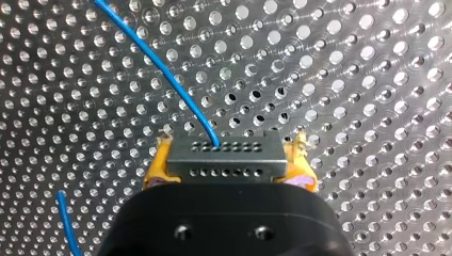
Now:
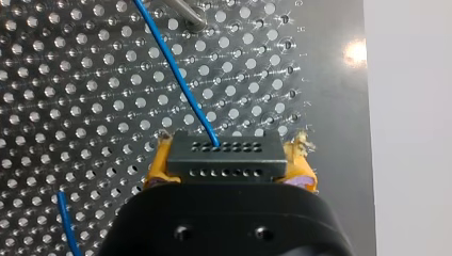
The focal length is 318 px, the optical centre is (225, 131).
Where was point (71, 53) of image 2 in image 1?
out of view
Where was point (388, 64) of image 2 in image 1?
out of view
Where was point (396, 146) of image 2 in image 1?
out of view
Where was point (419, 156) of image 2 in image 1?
out of view
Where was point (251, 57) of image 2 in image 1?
out of view
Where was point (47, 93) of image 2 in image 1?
out of view
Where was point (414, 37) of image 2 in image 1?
out of view
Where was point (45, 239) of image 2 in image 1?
hidden
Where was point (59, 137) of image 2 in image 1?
[330, 29]
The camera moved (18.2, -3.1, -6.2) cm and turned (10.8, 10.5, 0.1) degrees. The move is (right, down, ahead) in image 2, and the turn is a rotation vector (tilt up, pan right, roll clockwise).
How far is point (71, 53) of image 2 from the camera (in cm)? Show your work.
Match in image 1: out of view, so can't triangulate
Estimated depth ≈ 27.7 cm
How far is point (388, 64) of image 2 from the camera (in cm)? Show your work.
Match in image 1: out of view, so can't triangulate
Estimated depth ≈ 26.3 cm
